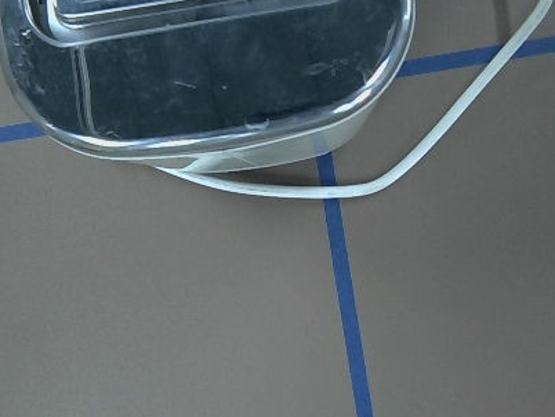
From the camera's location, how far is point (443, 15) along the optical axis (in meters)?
0.400

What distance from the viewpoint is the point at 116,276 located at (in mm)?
419

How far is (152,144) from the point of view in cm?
23.1

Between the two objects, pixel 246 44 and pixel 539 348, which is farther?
pixel 539 348

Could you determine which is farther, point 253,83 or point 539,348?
point 539,348

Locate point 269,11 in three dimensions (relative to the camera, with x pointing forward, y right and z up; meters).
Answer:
(0.222, -0.003, 0.069)

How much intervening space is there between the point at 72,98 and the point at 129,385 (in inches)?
9.67

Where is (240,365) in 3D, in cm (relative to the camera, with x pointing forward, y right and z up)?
(41.4, -2.3, -10.0)

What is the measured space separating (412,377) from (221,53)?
0.264m

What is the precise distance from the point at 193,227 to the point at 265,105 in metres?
0.202

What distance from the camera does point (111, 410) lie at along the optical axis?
0.421 metres

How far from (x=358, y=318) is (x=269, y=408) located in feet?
0.263

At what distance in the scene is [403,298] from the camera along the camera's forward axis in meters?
0.406

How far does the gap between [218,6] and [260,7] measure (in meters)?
0.015

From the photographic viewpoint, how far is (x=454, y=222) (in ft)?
1.320

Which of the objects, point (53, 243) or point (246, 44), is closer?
point (246, 44)

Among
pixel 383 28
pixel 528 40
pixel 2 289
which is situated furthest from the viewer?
pixel 2 289

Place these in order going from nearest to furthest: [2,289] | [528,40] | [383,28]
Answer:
[383,28]
[528,40]
[2,289]

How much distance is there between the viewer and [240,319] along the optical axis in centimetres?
41.3

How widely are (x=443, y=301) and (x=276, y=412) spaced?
0.127m

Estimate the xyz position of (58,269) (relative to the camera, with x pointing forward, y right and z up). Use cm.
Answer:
(42.2, -14.3, -4.0)

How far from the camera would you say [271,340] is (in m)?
0.412

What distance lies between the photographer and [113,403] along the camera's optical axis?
0.420m
